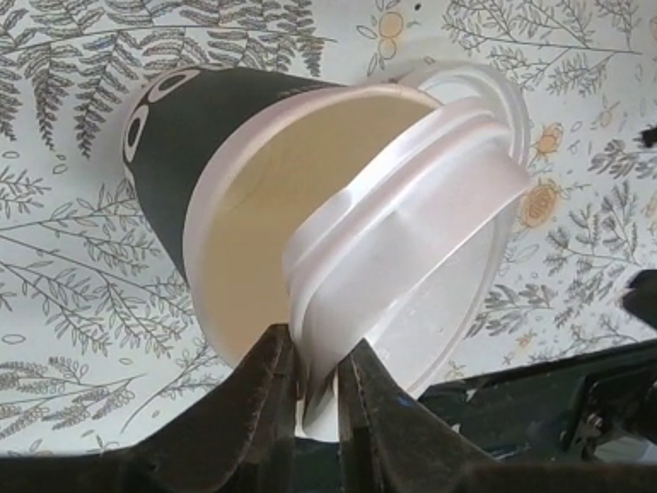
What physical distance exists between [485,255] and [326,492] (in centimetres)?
26.4

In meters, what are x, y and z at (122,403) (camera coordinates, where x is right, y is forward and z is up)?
(-0.090, 0.289, -0.068)

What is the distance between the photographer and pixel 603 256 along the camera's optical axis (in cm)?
45.1

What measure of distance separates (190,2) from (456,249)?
0.16 m

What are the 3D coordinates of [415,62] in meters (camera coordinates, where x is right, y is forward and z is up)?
(0.039, 0.304, 0.083)

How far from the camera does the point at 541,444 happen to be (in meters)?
0.51

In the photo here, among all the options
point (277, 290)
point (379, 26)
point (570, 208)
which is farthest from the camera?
point (570, 208)

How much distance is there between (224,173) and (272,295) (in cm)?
3.5

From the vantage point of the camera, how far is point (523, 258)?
0.40 metres

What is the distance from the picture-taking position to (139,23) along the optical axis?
0.23 meters

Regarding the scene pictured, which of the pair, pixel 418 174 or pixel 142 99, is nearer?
pixel 418 174

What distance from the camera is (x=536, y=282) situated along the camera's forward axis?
0.42 m

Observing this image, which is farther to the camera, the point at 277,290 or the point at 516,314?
the point at 516,314

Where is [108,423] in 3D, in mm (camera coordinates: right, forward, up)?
(-96, 289, -77)

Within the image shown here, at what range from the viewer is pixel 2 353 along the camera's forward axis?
251 mm

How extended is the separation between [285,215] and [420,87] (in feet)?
0.47

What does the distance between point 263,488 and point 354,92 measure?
10.3 centimetres

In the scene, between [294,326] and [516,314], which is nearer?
[294,326]

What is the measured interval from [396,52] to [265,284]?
0.17 metres

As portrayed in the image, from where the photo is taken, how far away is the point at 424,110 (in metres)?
0.17

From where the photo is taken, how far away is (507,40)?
32.9 cm

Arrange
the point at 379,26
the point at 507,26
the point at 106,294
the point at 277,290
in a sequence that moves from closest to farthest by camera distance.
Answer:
the point at 277,290
the point at 106,294
the point at 379,26
the point at 507,26

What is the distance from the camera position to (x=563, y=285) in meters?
0.44
